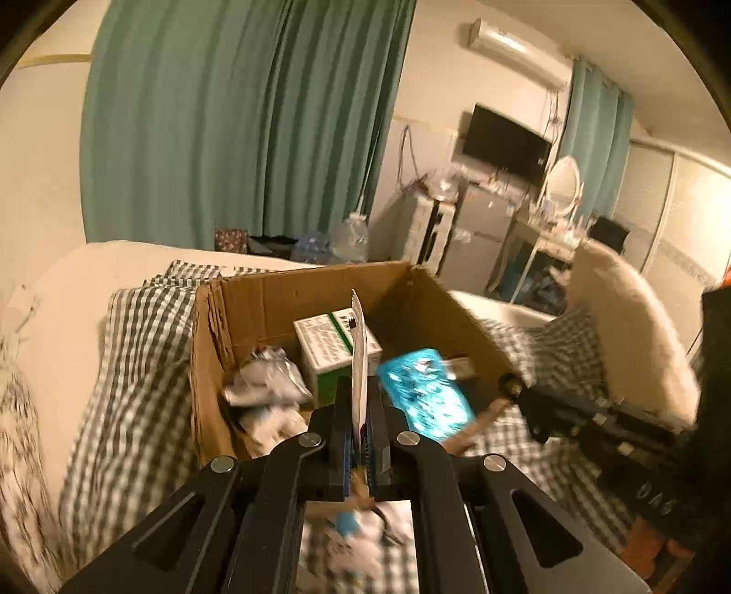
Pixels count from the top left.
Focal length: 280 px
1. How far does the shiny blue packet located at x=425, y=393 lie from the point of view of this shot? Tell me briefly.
Roughly 24.3 centimetres.
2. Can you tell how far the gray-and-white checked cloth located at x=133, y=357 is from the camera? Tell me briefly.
Looks like 28.8 centimetres.
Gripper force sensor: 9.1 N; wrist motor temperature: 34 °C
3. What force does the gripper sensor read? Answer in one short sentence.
The gripper force sensor reads 9.1 N.
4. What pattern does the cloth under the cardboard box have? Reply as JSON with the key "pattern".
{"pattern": "checked"}
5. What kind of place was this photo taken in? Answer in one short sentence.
It was taken indoors, in a lived-in room with curtains and furniture.
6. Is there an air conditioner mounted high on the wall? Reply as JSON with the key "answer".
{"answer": "yes"}
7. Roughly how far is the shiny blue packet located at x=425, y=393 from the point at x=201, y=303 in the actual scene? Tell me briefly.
Around 22.2 centimetres, point to point.
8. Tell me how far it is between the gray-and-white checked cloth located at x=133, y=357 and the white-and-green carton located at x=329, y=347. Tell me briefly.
approx 27.1 centimetres
